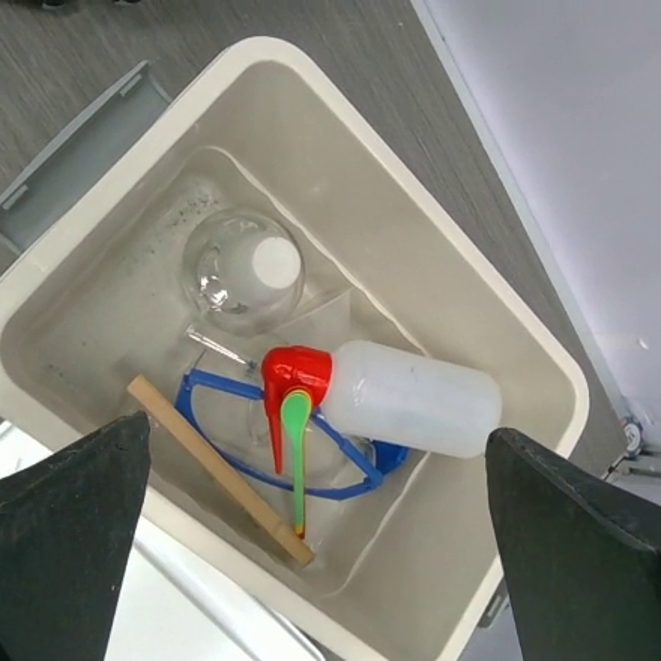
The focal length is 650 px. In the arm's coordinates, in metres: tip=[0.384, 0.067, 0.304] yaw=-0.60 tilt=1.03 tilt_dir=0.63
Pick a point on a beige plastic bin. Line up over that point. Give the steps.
Beige plastic bin: pixel (260, 141)
Going straight down, the gripper lands at: (97, 412)
Offset right in the image ≈ 0.071 m
Offset up in the image ≈ 0.156 m
Image right, in the arm's axes = (cos(yaw), sin(yaw)) = (cos(-0.60), sin(-0.60)) = (0.825, -0.565)
Image up, in the arm's axes = (-sin(yaw), cos(yaw)) = (0.565, 0.825)
Move = offset right × image right + offset up × image up = 0.071 × (0.825, -0.565) + 0.156 × (0.565, 0.825) = (0.147, 0.089) m
New position = tip + move = (0.384, 0.067) + (0.147, 0.089) = (0.531, 0.156) m
Distance to move = √(0.147² + 0.089²) = 0.172 m
Lined up already (within 0.02 m)? 0.172 ≥ 0.02, so no
